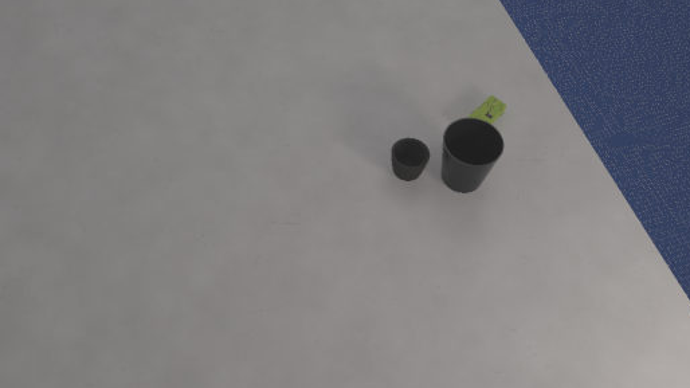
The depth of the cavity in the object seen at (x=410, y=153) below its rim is 35 mm.
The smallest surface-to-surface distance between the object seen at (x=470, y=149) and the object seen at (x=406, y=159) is 16 mm.
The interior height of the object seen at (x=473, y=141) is 72 mm.
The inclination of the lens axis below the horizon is 57 deg.
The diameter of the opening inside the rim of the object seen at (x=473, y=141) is 77 mm.
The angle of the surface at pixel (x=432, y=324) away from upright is 90 deg.
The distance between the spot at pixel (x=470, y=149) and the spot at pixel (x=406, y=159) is 92 mm.
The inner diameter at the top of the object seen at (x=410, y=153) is 44 mm.
